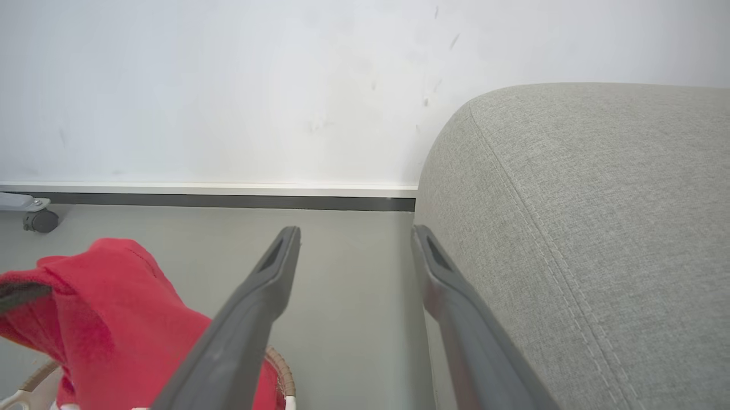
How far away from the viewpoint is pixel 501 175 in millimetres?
219

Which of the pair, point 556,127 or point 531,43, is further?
point 531,43

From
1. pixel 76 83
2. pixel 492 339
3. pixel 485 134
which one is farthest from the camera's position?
pixel 76 83

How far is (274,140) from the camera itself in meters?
0.537

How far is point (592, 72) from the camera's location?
419mm

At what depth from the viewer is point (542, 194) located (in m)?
0.186

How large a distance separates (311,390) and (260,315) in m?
0.390

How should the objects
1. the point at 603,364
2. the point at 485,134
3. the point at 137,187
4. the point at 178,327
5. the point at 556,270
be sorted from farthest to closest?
the point at 137,187 > the point at 485,134 > the point at 178,327 > the point at 556,270 > the point at 603,364

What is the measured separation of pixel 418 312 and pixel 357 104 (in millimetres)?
382

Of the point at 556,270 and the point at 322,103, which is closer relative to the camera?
the point at 556,270

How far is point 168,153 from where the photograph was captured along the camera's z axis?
0.566m

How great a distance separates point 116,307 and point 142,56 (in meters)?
0.469

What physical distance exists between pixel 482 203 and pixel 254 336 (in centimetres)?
20.2

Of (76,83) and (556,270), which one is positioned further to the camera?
(76,83)

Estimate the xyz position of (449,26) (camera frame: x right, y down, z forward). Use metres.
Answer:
(0.123, -0.298, 0.393)

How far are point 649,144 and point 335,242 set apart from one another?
1.614 feet

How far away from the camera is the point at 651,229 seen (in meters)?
0.141

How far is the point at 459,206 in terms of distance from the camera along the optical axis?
0.833ft

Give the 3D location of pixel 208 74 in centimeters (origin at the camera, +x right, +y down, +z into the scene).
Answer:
(-26.8, -26.2, 45.5)

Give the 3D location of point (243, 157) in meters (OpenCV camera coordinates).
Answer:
(-0.254, -0.148, 0.565)

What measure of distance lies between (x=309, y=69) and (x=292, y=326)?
1.416 feet

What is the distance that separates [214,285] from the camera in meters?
0.522

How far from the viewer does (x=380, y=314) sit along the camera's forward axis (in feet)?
1.569
